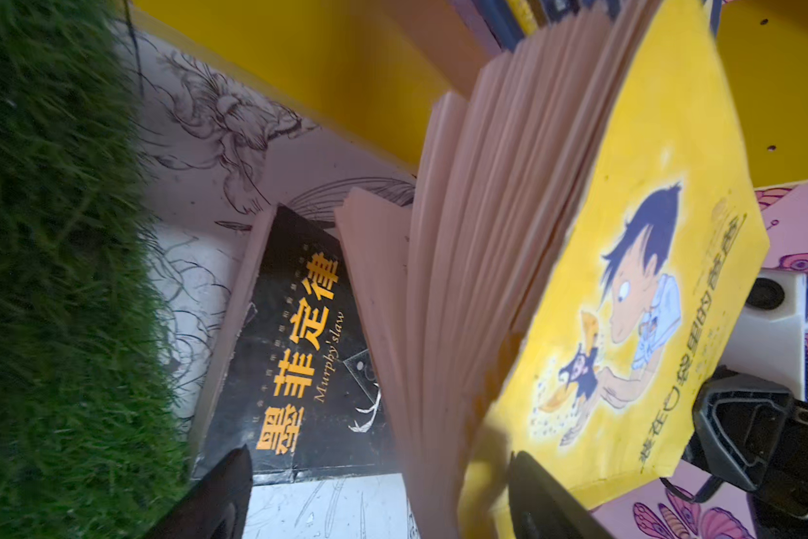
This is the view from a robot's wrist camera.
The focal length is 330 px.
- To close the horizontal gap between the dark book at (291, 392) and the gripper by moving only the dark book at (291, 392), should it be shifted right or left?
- right
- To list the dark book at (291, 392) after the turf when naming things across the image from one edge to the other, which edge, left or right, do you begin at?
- left
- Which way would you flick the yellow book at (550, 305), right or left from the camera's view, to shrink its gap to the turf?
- left
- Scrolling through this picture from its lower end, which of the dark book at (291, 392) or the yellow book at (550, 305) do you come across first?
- the dark book
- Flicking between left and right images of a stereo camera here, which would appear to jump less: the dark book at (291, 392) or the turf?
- the dark book
